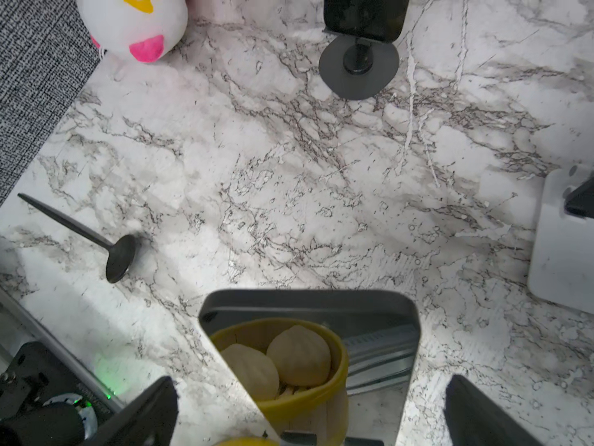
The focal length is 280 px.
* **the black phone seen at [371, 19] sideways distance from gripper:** 2.3 in to the right
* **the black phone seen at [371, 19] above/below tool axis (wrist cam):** 5.4 in up
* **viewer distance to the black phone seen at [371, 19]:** 9.3 in
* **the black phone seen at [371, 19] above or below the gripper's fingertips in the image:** above
